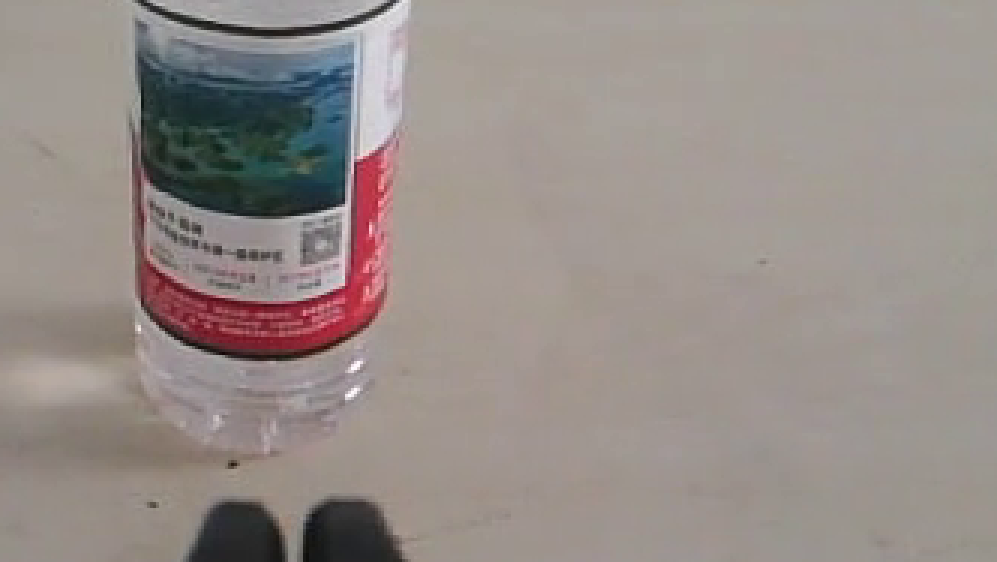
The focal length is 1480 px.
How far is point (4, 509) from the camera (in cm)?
35.8
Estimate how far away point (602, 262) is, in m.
0.447
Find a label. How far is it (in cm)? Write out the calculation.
Location: (265, 127)
Endpoints: (133, 175), (391, 175)
Size in pixels = 391 - 133 = 258 px
True size ≈ 6.0 cm
Depth = focal length · true size / size in pixels = 1480 · 6.0 / 258 = 34.4 cm
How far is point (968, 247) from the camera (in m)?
0.457
